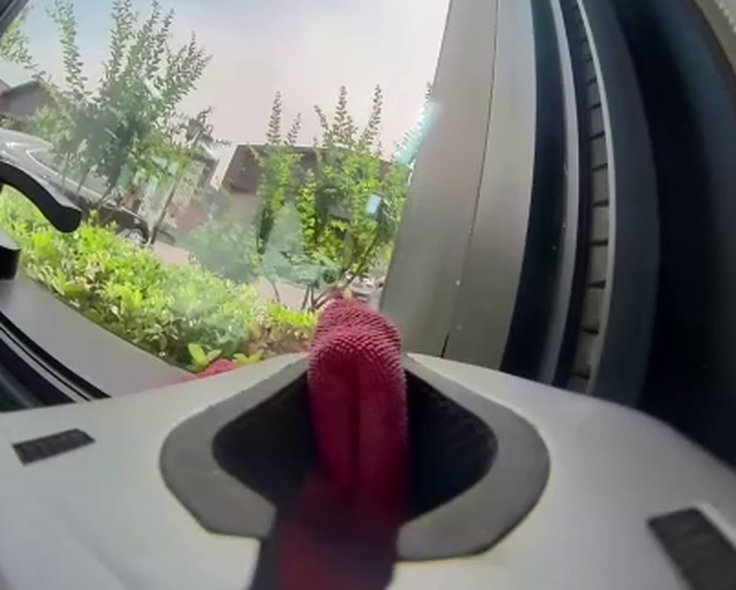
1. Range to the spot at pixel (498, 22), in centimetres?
About 14.4 cm.
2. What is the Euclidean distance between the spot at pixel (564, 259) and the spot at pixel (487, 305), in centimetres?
About 3.9 cm.
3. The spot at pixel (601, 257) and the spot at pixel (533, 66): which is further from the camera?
The spot at pixel (533, 66).
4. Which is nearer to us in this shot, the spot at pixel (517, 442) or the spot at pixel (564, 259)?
The spot at pixel (517, 442).
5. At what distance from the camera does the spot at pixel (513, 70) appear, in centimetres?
About 12.4 cm.
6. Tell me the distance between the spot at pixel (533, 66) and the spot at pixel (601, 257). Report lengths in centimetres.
About 11.0 cm.
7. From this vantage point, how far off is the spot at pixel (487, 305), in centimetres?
About 12.3 cm.
